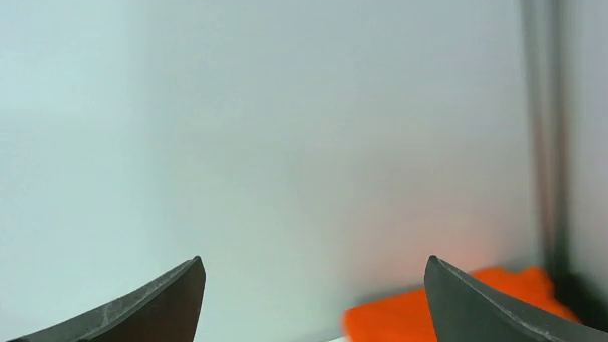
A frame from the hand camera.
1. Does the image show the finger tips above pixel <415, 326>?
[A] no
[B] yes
B
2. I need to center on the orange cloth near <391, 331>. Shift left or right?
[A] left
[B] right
B
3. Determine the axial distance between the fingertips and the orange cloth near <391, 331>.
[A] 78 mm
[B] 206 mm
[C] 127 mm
C
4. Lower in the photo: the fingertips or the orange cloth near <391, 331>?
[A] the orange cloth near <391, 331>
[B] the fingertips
A
